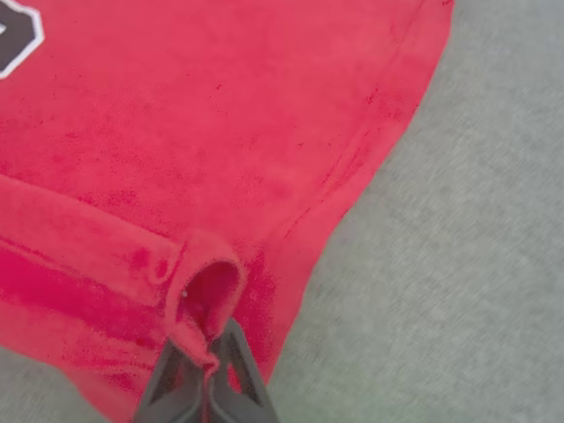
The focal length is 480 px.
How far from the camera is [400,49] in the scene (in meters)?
0.213

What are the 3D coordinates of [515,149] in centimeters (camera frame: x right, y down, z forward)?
(9.3, -2.4, 21.4)

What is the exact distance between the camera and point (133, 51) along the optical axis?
189 millimetres

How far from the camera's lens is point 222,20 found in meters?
0.205

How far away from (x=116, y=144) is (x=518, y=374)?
15.7cm

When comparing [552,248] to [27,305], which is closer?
[27,305]

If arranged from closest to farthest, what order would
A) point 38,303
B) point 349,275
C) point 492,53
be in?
1. point 38,303
2. point 349,275
3. point 492,53

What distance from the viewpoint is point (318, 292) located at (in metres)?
0.164

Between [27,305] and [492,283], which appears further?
[492,283]

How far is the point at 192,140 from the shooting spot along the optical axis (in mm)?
175

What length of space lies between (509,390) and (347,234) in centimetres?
7.1

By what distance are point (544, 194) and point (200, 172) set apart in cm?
13.4

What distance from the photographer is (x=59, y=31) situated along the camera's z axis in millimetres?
186

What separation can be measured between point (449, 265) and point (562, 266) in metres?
0.044

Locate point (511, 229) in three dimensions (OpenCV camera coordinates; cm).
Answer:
(8.4, 0.7, 19.4)

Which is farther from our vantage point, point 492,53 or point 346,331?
point 492,53

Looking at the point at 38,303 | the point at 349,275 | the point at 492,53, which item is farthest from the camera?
the point at 492,53

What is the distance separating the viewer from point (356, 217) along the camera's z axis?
7.07 inches

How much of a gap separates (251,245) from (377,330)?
5.0 cm

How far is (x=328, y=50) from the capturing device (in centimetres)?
20.7

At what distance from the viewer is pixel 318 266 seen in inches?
6.60

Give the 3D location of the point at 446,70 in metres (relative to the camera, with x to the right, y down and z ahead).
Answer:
(0.071, -0.061, 0.230)

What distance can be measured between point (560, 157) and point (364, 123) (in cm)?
8.7
